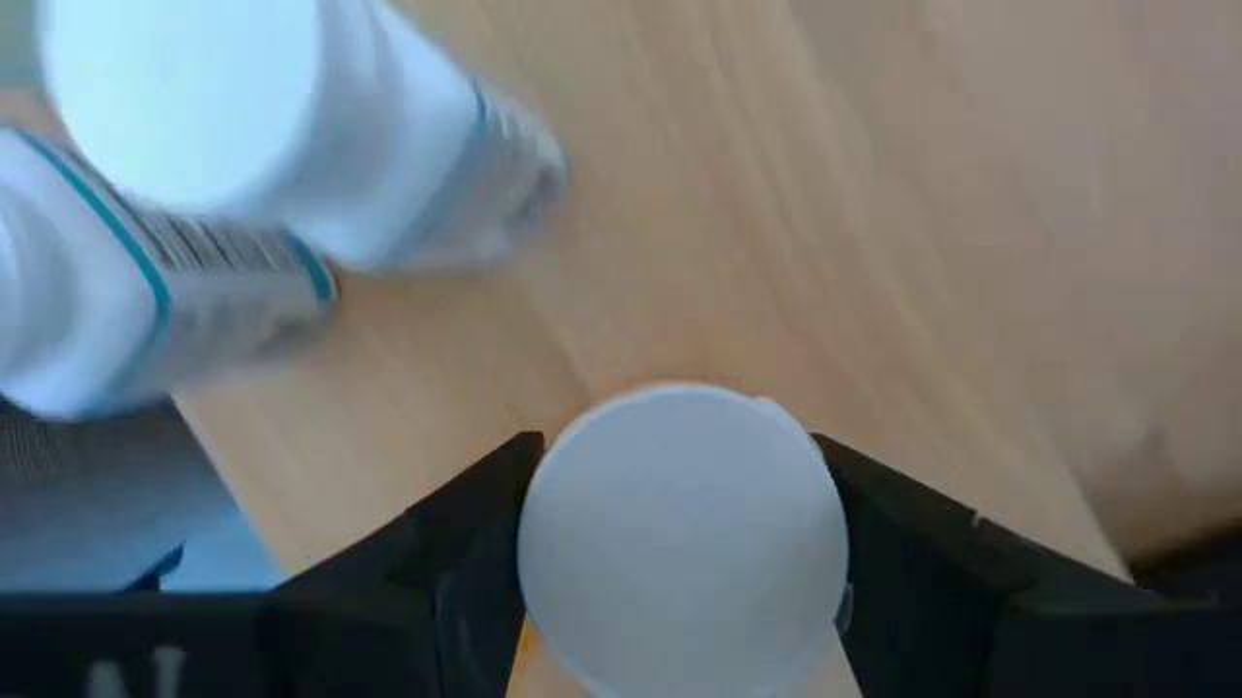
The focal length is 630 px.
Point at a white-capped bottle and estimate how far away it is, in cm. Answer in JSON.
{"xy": [274, 109], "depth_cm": 7.4}
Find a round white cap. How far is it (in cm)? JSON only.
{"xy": [183, 76], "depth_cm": 7.5}
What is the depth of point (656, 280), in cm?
15.2
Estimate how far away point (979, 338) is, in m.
0.142
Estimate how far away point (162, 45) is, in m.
0.075
